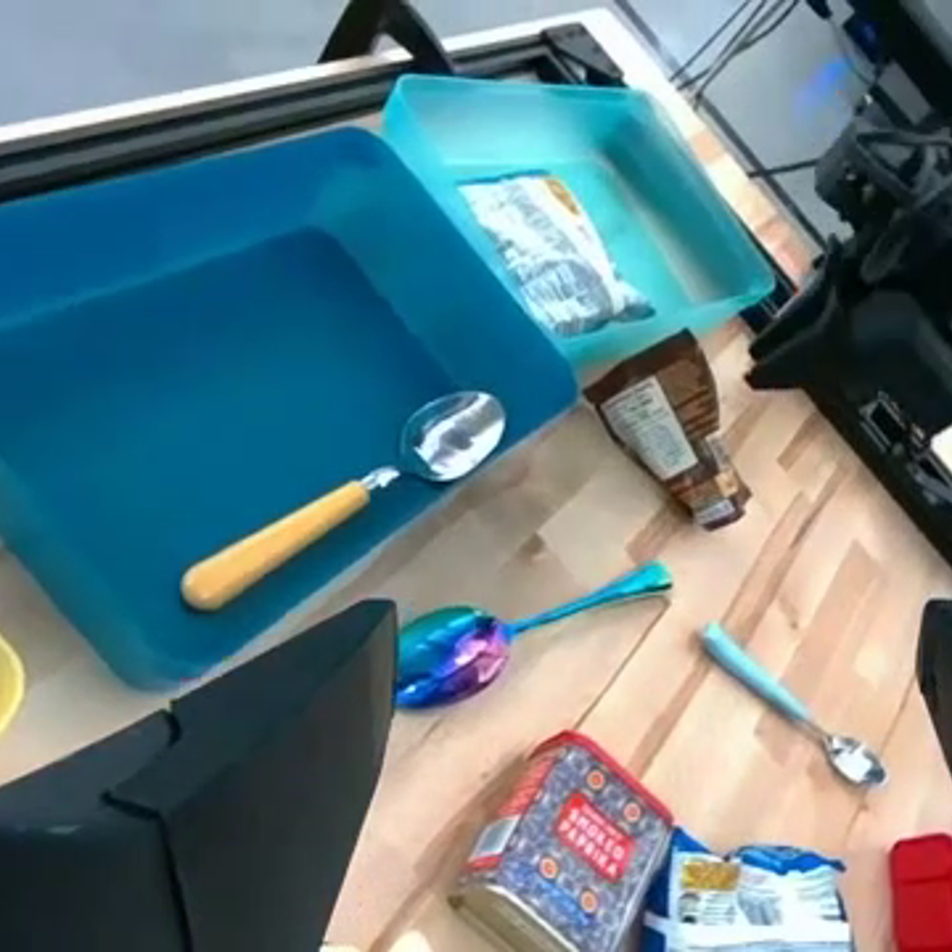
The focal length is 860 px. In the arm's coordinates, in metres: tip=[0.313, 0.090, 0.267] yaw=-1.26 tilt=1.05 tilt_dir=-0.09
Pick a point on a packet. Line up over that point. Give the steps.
Packet: pixel (654, 392)
Spot straight below the gripper: (179, 892)
Error right in the image ≈ 0.200 m
Error up in the image ≈ 0.297 m
Image right, in the arm's axes = (cos(yaw), sin(yaw)) = (cos(-1.26), sin(-1.26)) = (0.306, -0.952)
Image up, in the arm's axes = (-sin(yaw), cos(yaw)) = (0.952, 0.306)
Move = error right * image right + error up * image up = 0.200 * (0.306, -0.952) + 0.297 * (0.952, 0.306) = (0.344, -0.100) m
Goal = tip + move = (0.313, 0.090) + (0.344, -0.100) = (0.657, -0.010) m
Distance to move = sqrt(0.344^2 + (-0.100)^2) = 0.358 m
Lined up already (within 0.02 m)? 0.358 >= 0.02, so no
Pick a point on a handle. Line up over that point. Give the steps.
Handle: pixel (220, 577)
Spot straight below the gripper: (179, 892)
Error right in the image ≈ -0.015 m, after correcting for the viewing angle (in raw pixels, the point is right of the landing spot)
Error up in the image ≈ 0.116 m
Image right, in the arm's axes = (cos(yaw), sin(yaw)) = (cos(-1.26), sin(-1.26)) = (0.306, -0.952)
Image up, in the arm's axes = (-sin(yaw), cos(yaw)) = (0.952, 0.306)
Move = error right * image right + error up * image up = -0.015 * (0.306, -0.952) + 0.116 * (0.952, 0.306) = (0.106, 0.050) m
Goal = tip + move = (0.313, 0.090) + (0.106, 0.050) = (0.419, 0.140) m
Distance to move = sqrt(0.106^2 + 0.050^2) = 0.117 m
Lined up already (within 0.02 m)? 0.117 >= 0.02, so no
